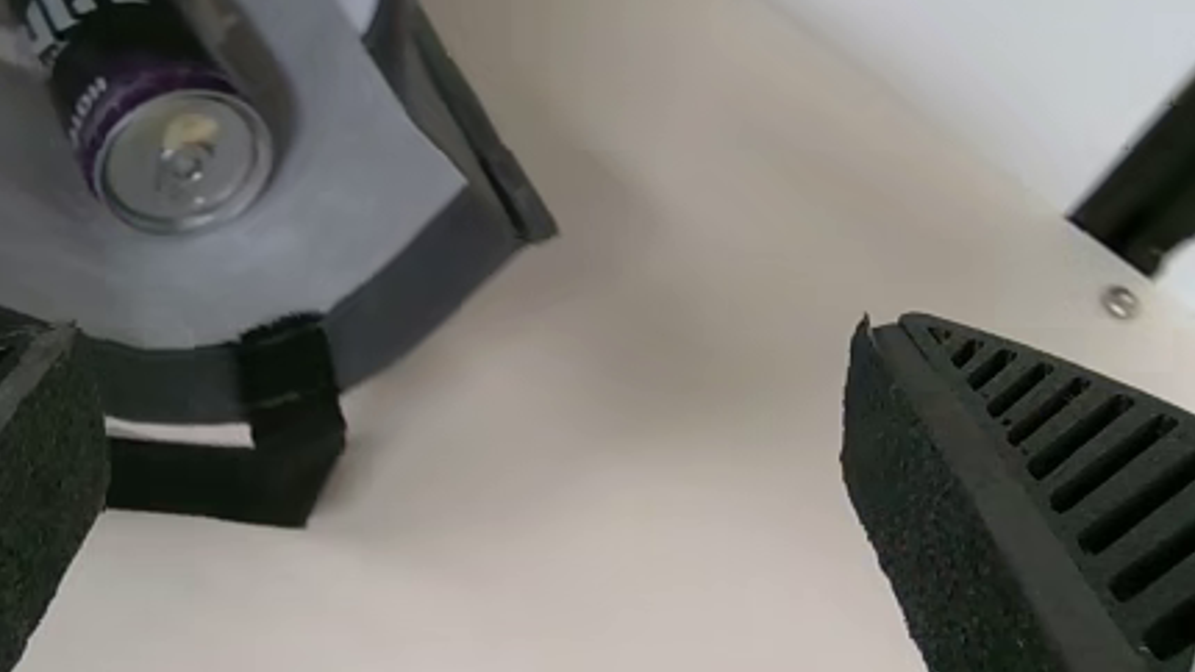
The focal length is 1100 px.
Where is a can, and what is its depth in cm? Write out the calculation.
Position in the image: (120, 65)
Edges: (53, 102), (181, 18)
Size in pixels = √((181 - 53)² + (102 - 18)²) = 153 px
Actual size ≈ 4.6 cm
Depth = focal length × actual size / size in pixels = 1100 × 4.6 / 153 = 33.1 cm
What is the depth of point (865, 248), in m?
0.424
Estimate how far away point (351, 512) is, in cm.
36.6
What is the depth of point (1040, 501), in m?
0.083
